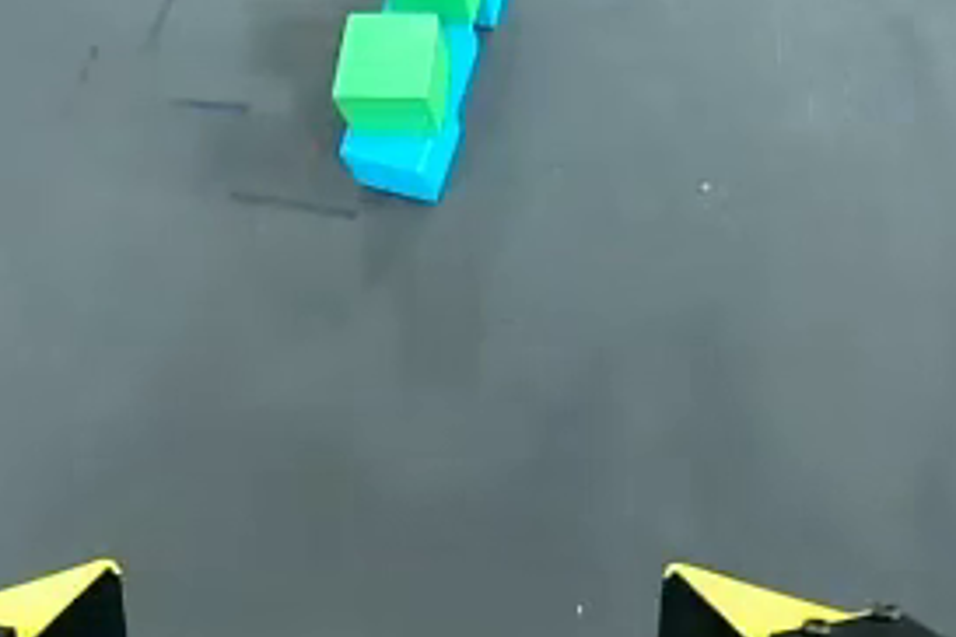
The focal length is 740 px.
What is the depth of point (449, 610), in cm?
23.3
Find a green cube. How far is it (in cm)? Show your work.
Pixel: (390, 89)
Opposite edges: (337, 73), (446, 73)
Span in the image = 446 - 337 = 109 px
Actual span ≈ 3.3 cm
Depth = focal length * actual span / span in the image = 740 * 3.3 / 109 = 22.4 cm
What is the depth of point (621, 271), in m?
0.24
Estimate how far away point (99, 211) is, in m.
0.29
